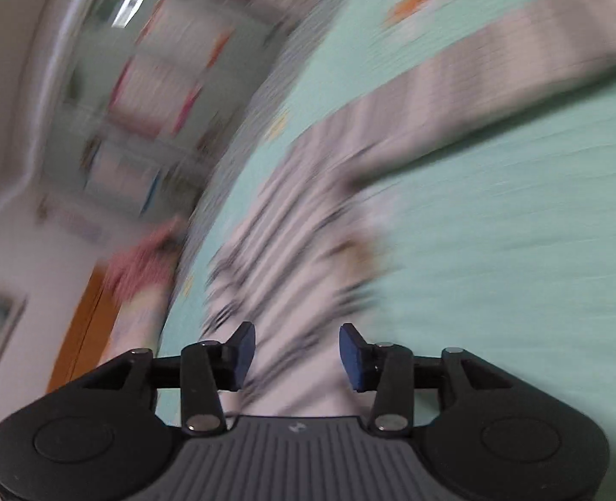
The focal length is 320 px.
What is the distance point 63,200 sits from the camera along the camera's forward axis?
215.5cm

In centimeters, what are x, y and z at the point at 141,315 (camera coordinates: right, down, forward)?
(-69.8, 27.1, 118.6)

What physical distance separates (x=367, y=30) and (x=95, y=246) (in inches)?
96.41

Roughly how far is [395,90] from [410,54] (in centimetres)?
6.9

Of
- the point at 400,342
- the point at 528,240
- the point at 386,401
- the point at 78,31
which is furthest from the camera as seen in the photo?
the point at 78,31

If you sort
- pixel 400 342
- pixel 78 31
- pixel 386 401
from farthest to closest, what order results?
1. pixel 78 31
2. pixel 400 342
3. pixel 386 401

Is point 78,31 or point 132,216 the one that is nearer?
point 78,31

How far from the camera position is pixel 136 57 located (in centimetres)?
172.3

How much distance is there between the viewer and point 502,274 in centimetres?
12.2

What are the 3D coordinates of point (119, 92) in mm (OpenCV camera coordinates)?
(-1390, -1177, 1841)

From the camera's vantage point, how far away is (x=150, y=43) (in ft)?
5.550

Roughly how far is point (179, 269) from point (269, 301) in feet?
3.932

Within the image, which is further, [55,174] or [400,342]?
[55,174]

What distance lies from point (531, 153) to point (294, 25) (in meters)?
2.256

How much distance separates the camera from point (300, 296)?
0.836 feet

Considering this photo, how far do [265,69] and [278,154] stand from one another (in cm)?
183.4

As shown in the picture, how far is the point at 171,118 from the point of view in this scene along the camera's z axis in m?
2.060

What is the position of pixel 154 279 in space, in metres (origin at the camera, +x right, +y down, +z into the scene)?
(-0.713, 0.133, 1.351)

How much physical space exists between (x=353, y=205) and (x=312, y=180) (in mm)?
83

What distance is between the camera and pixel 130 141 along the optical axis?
2.079m

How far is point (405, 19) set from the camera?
298 millimetres

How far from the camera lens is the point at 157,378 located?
0.082 metres
